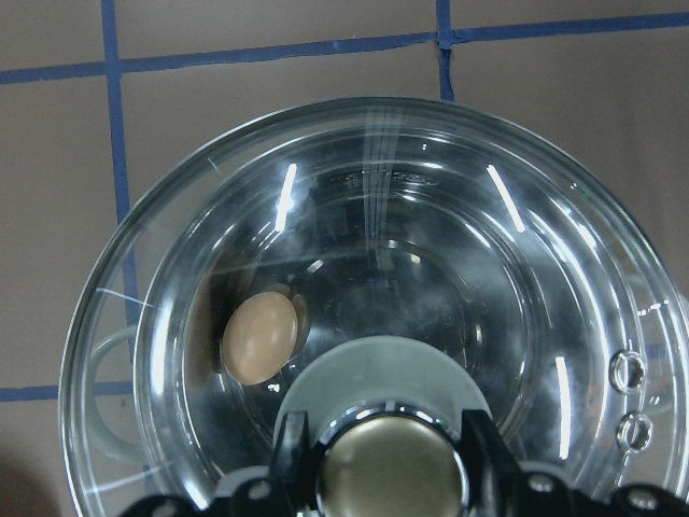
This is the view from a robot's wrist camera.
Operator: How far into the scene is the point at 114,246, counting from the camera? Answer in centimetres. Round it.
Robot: 20 cm
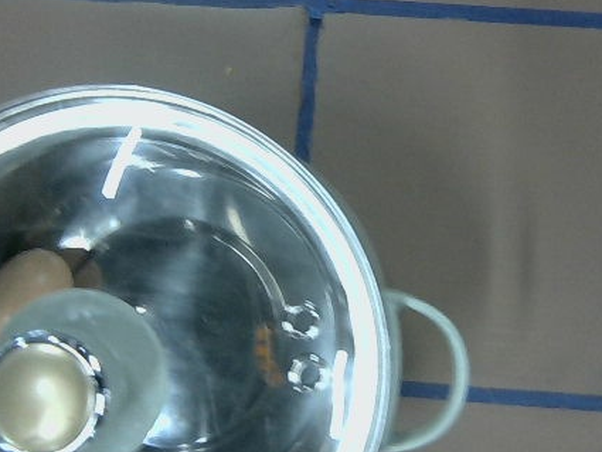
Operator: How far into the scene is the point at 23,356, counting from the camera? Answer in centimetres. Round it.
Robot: 23 cm
